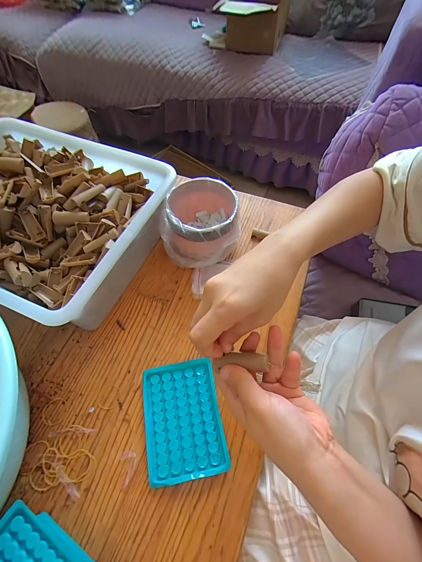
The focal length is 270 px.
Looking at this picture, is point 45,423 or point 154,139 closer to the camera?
point 45,423

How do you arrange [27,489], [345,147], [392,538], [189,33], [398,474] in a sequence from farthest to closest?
[189,33]
[345,147]
[27,489]
[398,474]
[392,538]

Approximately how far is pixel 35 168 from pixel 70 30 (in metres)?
1.200

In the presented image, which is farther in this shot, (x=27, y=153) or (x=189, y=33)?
(x=189, y=33)

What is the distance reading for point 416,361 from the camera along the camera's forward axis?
0.238 m

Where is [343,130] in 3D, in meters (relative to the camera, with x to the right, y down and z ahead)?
(0.219, -0.248, 0.440)

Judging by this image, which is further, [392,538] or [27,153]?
[27,153]

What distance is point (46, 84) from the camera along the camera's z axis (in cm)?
122.3

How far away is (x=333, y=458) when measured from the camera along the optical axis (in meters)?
0.204

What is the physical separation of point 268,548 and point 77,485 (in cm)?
22.8

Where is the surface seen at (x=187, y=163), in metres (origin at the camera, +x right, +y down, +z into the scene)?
(-0.104, -0.528, 1.202)

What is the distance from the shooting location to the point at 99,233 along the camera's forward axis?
36.3 centimetres

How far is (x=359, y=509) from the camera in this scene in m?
0.192

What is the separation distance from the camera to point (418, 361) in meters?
0.237

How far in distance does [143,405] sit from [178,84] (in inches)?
45.61

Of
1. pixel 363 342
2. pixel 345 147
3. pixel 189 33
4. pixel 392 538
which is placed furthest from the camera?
pixel 189 33

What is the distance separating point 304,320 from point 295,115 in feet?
2.584

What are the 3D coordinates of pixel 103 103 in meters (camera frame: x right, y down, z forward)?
(-0.485, -0.799, 1.198)

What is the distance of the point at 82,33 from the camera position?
1.126 metres

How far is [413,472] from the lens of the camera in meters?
0.208

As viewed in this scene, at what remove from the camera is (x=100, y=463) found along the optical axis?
0.319 meters

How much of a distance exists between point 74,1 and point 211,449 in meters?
1.874

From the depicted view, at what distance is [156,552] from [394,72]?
2.344ft
